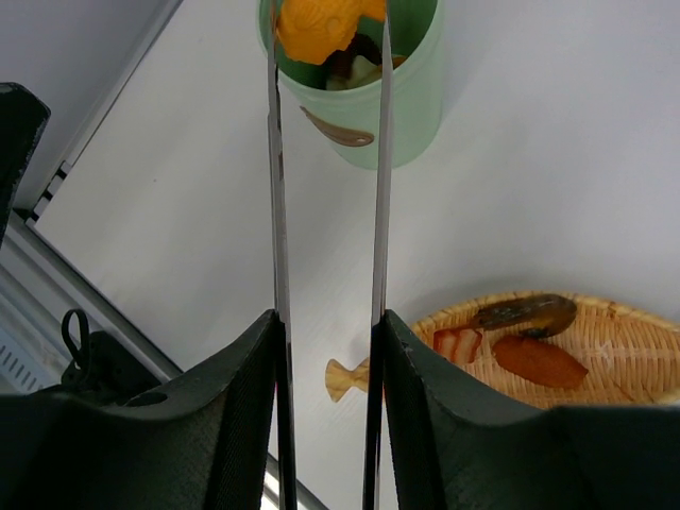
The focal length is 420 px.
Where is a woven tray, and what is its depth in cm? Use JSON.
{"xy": [627, 345], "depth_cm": 30.6}
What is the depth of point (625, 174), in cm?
32.6
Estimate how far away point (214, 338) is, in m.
0.396
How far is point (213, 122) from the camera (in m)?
0.410
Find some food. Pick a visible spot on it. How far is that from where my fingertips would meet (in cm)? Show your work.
Where the fingertips would meet: at (329, 315), depth ≈ 14.9 cm
Food: at (539, 361), depth ≈ 31.6 cm
Ahead = object depth - fingertip depth = 31.6 - 14.9 = 16.7 cm
Right of the fingertips ≈ 15.6 cm
Down from the fingertips ≈ 5.9 cm
Straight-line distance = √(ahead² + right² + down²) = √(16.7² + 15.6² + 5.9²) = 23.6 cm
